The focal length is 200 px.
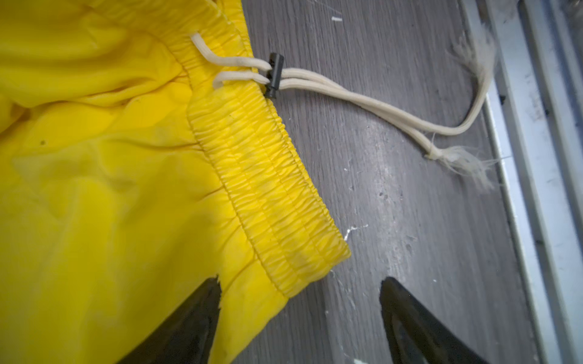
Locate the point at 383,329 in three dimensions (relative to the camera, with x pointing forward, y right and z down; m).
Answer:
(0.136, 0.057, 0.097)

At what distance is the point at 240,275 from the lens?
4.79 inches

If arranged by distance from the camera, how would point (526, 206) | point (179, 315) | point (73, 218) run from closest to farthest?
point (179, 315), point (73, 218), point (526, 206)

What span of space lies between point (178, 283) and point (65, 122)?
120mm

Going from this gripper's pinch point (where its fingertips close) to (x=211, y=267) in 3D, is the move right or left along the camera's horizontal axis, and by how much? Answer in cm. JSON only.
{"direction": "left", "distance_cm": 5.1}

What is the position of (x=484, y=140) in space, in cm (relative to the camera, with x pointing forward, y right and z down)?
(14.9, 13.6, -2.3)

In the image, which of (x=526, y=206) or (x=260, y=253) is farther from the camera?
(x=526, y=206)

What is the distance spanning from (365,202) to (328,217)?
0.113 ft

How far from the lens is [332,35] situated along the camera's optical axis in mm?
158

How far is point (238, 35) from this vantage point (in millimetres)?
127

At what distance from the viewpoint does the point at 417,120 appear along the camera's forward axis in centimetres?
14.5

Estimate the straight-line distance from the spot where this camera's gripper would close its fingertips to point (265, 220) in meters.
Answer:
0.043

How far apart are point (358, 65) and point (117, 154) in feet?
0.558

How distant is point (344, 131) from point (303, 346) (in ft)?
0.465

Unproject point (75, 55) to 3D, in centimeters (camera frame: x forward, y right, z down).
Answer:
(11.9, -13.1, -6.5)

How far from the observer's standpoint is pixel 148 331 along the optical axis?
117mm

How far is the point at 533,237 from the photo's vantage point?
0.463 ft

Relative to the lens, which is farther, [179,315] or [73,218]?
[73,218]

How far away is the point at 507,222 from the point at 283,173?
16.0cm

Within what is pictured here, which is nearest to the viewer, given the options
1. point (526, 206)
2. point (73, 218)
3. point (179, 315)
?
point (179, 315)

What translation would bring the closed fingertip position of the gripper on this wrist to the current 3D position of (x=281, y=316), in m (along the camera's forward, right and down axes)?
(0.044, -0.010, 0.039)

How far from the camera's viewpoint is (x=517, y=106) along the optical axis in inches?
5.94

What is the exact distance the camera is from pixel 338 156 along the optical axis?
0.487ft

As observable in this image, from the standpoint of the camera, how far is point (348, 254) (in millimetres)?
122

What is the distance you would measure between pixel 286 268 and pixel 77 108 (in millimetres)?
164

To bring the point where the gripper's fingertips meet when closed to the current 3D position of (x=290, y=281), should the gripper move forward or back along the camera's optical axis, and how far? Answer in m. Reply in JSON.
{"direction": "forward", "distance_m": 0.027}

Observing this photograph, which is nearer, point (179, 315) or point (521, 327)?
point (179, 315)
